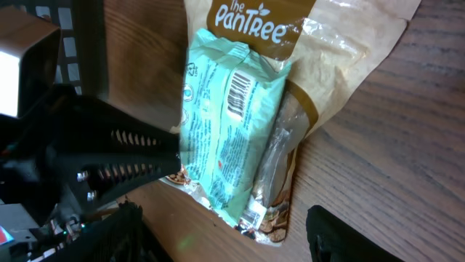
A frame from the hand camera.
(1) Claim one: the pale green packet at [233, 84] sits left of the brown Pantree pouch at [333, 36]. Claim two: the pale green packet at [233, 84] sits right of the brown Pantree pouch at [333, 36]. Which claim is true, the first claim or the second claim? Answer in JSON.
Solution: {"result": "the first claim"}
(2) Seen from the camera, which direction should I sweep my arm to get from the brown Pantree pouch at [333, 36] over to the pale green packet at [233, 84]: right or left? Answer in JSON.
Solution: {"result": "left"}
